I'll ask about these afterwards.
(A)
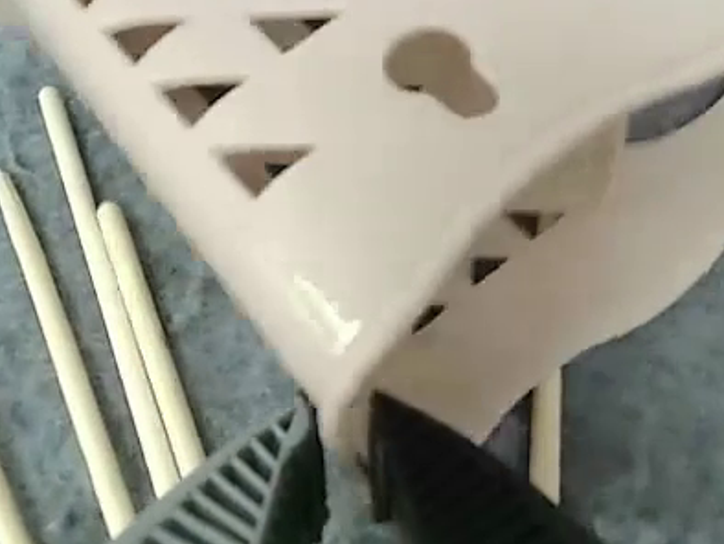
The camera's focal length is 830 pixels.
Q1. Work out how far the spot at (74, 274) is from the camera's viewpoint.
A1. approximately 19.9cm

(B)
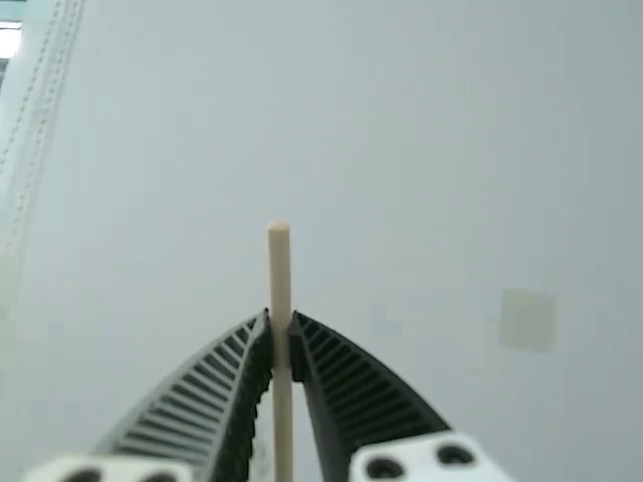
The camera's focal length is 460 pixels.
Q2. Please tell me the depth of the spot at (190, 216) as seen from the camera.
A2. approximately 43.4cm

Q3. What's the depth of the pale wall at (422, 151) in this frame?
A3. approximately 45.2cm

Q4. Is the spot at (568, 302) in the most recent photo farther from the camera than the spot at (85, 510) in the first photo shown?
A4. yep

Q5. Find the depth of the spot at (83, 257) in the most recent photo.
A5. approximately 42.0cm

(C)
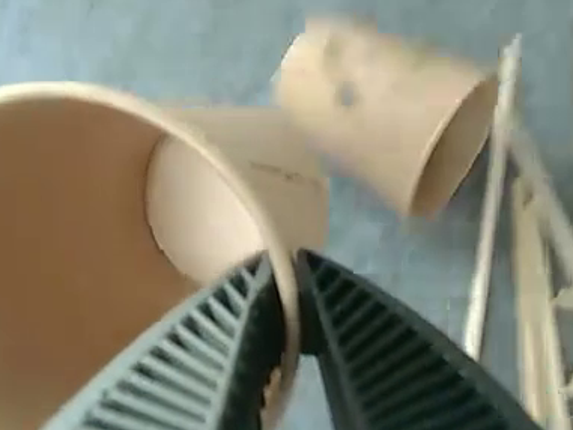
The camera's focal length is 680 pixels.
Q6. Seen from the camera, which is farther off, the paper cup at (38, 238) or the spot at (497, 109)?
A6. the spot at (497, 109)

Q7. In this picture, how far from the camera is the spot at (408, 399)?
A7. approximately 9.6cm

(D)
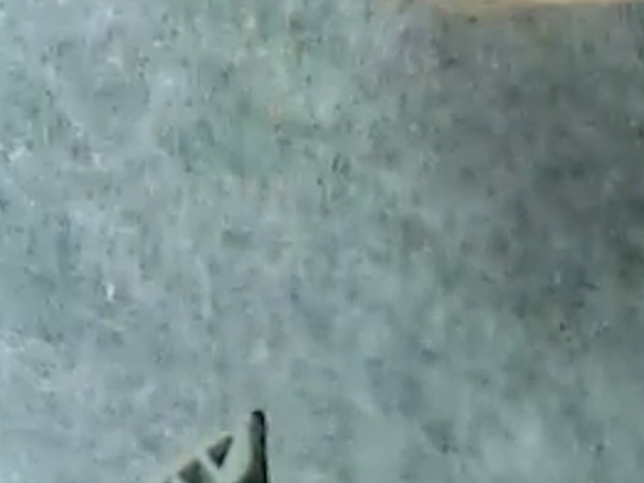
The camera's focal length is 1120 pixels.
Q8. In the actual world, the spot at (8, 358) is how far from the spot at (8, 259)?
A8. approximately 1.9cm

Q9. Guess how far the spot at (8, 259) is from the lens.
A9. approximately 21.5cm

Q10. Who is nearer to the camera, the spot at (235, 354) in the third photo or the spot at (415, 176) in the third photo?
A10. the spot at (235, 354) in the third photo

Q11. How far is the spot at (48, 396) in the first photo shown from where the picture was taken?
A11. approximately 18.9cm

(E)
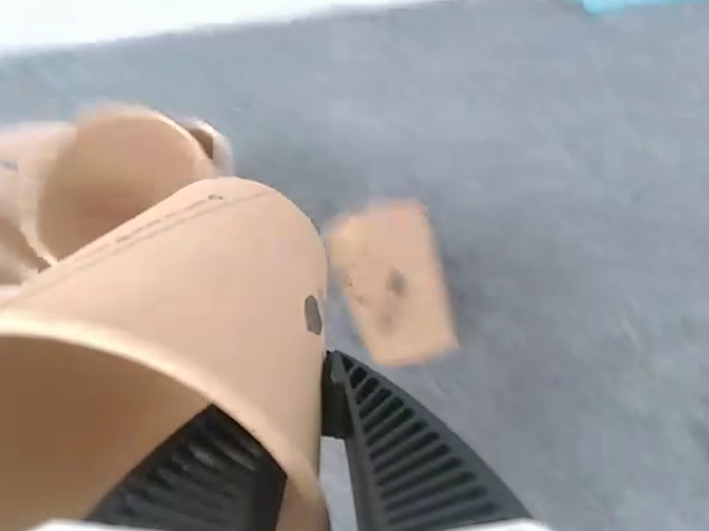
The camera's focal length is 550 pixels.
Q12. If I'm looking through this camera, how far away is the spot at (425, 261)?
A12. approximately 32.6cm

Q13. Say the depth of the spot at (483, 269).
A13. approximately 38.3cm

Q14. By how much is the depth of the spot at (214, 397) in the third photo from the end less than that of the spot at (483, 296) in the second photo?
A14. 34.3cm

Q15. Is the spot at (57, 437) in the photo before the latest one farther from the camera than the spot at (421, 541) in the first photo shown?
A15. yep

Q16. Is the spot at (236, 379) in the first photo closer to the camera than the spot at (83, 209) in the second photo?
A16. yep

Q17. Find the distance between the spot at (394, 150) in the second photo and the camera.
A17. approximately 45.1cm

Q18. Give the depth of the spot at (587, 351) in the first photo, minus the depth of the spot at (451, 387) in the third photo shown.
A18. 6.9cm

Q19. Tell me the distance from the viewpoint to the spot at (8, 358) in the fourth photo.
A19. approximately 21.7cm

